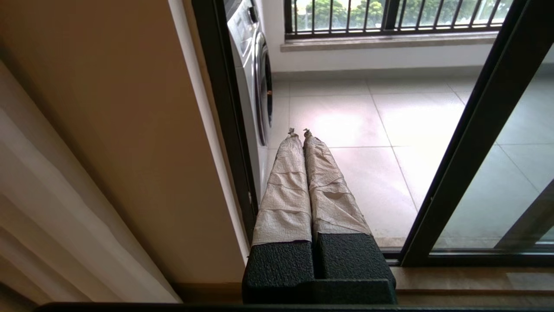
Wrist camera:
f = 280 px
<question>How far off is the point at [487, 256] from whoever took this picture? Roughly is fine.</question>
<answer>43 in</answer>
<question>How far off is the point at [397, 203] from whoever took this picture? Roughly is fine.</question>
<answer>55 in</answer>
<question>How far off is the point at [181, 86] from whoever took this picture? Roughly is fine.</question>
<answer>19 in</answer>
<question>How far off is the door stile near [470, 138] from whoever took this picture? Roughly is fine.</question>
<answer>27 in</answer>
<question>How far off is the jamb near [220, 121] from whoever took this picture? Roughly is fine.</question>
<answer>25 in</answer>
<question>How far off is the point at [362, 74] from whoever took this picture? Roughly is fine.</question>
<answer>88 in</answer>
